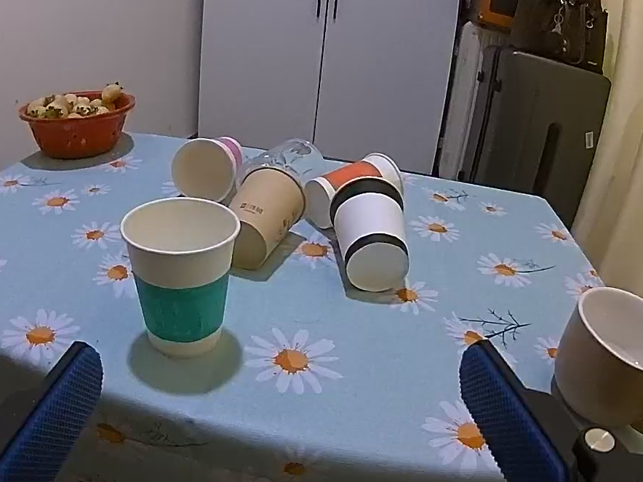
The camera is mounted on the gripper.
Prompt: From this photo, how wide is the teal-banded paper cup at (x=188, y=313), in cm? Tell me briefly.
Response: 6.0 cm, roughly.

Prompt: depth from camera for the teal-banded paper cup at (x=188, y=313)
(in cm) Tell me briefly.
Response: Approximately 26.9 cm.

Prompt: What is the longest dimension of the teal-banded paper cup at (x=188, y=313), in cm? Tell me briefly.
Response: 10.5 cm, roughly.

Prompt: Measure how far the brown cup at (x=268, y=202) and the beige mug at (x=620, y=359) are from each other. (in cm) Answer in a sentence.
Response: It's about 30.5 cm.

